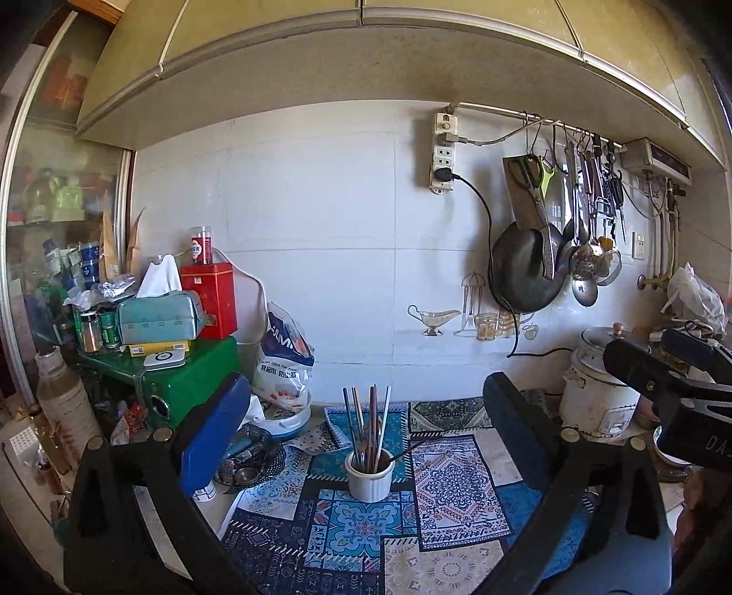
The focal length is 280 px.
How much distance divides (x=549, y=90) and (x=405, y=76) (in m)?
0.321

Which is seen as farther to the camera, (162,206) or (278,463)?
(162,206)

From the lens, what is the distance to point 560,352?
0.679 m

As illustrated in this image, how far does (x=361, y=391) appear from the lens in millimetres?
733

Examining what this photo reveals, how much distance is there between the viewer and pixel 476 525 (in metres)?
0.359

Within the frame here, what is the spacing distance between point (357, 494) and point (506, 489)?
31.4cm

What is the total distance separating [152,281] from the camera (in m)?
0.501

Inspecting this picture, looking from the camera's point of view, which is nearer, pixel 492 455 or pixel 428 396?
pixel 492 455

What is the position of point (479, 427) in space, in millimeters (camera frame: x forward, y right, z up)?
(671, 310, -365)

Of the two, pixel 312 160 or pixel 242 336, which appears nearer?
pixel 312 160

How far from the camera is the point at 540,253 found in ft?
1.811

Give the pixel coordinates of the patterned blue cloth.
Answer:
[366, 540]

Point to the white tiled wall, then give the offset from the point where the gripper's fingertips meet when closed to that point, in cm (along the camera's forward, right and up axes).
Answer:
[320,220], offset (52.4, -11.0, 21.4)

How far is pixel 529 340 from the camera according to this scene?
0.679 m

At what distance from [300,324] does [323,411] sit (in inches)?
10.05

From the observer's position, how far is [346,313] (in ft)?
2.280

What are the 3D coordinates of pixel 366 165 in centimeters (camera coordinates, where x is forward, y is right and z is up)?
(62.3, -0.2, 30.9)

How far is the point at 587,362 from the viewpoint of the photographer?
525mm

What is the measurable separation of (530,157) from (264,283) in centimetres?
72.6
